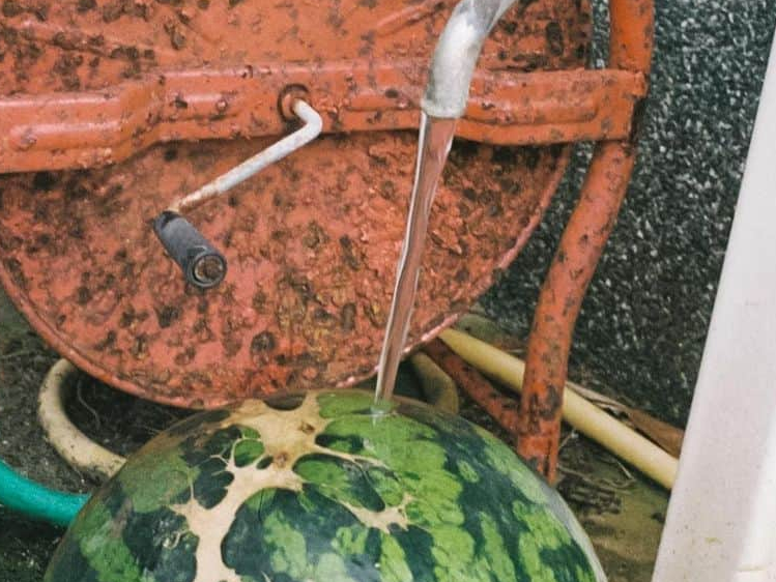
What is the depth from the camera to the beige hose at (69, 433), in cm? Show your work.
Edges: (48, 370), (110, 478)
Real size parallel to the image plane ≈ 19.9 cm
Apparent size = √((110 − 48)² + (478 − 370)²) = 125 px
Focal length ≈ 1700 px
Distance from the camera = focal length × real size ÷ apparent size = 1700 × 19.9 ÷ 125 = 270.6 cm
